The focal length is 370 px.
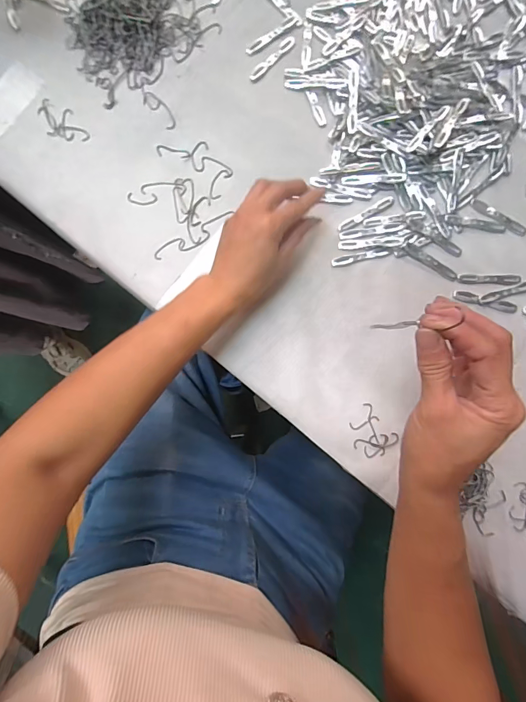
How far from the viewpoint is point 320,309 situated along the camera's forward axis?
0.405 meters

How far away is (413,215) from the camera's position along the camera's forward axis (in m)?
0.410

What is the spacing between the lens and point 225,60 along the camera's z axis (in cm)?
42.6

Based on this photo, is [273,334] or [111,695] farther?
[273,334]

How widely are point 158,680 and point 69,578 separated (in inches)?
10.59

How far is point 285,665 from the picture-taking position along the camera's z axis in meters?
0.208

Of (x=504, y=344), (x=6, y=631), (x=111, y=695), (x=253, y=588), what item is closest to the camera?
(x=111, y=695)

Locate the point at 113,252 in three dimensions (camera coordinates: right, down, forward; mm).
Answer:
(-166, -109, 412)

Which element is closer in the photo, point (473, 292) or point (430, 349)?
point (430, 349)

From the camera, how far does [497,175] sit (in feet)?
1.357

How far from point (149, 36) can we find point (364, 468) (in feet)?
1.763

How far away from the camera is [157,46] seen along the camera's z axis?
0.423 metres

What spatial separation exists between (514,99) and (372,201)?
0.200 meters

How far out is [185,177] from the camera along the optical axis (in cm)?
41.8

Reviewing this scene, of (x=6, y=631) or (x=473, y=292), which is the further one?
(x=473, y=292)

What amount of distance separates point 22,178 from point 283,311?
33.0cm

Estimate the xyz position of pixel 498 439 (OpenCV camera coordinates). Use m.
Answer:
(0.139, 0.052, 0.219)

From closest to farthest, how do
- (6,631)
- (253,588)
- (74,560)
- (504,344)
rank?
(6,631) < (504,344) < (253,588) < (74,560)

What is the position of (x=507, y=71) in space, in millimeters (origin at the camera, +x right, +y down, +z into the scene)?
(277, -317, 420)

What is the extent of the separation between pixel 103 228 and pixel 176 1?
278 mm

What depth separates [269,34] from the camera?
0.426 m

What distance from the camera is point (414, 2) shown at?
1.390 feet

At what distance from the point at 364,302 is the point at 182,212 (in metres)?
0.226
